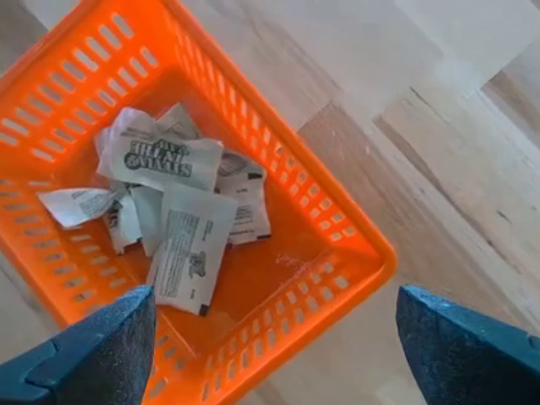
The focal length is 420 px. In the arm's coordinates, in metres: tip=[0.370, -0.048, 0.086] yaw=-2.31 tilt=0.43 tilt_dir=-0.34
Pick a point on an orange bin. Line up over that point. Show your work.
Orange bin: at (127, 55)
Spot straight below the gripper: (299, 275)
Error right in the image ≈ -0.075 m
Error up in the image ≈ 0.102 m
Image right, in the arm's axes = (cos(yaw), sin(yaw)) = (cos(-2.31), sin(-2.31)) = (-0.674, -0.739)
Image up, in the arm's axes = (-sin(yaw), cos(yaw)) = (0.739, -0.674)
Move = error right × image right + error up × image up = -0.075 × (-0.674, -0.739) + 0.102 × (0.739, -0.674) = (0.126, -0.013) m
Target = tip + move = (0.370, -0.048) + (0.126, -0.013) = (0.496, -0.061) m
Distance to move = √(0.126² + (-0.013)²) = 0.127 m
Already lined up (within 0.02 m)? 0.127 ≥ 0.02, so no
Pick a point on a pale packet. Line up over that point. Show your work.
Pale packet: at (153, 159)
Spot straight below the gripper: (299, 275)
Error right in the image ≈ -0.066 m
Error up in the image ≈ 0.055 m
Image right, in the arm's axes = (cos(yaw), sin(yaw)) = (cos(-2.31), sin(-2.31)) = (-0.674, -0.739)
Image up, in the arm's axes = (-sin(yaw), cos(yaw)) = (0.739, -0.674)
Move = error right × image right + error up × image up = -0.066 × (-0.674, -0.739) + 0.055 × (0.739, -0.674) = (0.085, 0.012) m
Target = tip + move = (0.370, -0.048) + (0.085, 0.012) = (0.455, -0.036) m
Distance to move = √(0.085² + 0.012²) = 0.086 m
Already lined up (within 0.02 m)? 0.086 ≥ 0.02, so no
